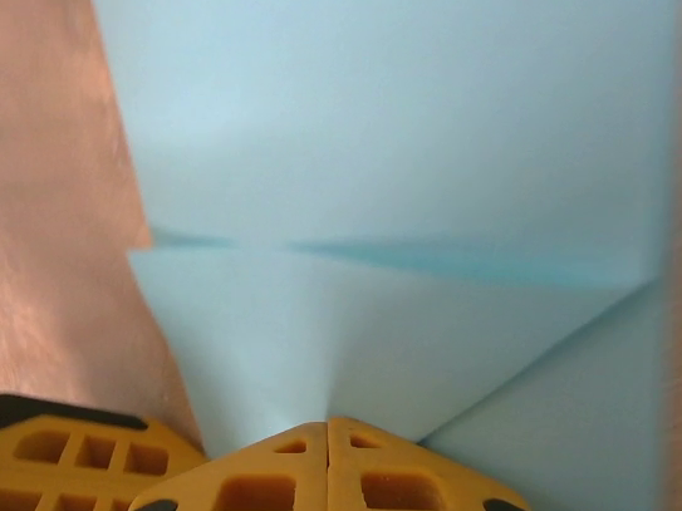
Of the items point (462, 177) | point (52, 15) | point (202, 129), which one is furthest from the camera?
point (52, 15)

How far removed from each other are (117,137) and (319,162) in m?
0.06

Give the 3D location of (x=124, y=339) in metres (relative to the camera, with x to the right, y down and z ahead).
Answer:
(-0.063, 0.025, 0.142)

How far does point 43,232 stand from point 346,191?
0.427 feet

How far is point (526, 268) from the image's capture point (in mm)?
61

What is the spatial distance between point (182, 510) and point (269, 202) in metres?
0.05

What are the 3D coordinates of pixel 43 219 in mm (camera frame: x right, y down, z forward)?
(-96, -12, 156)

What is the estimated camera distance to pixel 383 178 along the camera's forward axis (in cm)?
7.1

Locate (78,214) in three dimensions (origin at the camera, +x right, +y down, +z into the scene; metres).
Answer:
(-0.075, -0.012, 0.138)

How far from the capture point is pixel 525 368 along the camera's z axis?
65 millimetres

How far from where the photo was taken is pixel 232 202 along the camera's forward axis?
0.306 ft

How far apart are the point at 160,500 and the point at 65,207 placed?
0.11m

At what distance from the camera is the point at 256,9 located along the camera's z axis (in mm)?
76

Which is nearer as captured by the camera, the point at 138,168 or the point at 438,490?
the point at 438,490

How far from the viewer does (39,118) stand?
13.7cm

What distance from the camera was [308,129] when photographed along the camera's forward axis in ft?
0.25

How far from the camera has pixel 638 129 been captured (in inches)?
1.97

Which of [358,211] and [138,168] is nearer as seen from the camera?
[358,211]

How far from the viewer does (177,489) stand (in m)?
0.07

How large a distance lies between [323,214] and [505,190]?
0.03 metres

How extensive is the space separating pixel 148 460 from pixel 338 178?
94mm

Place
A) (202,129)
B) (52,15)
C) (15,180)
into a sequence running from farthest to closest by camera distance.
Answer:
(15,180) → (52,15) → (202,129)
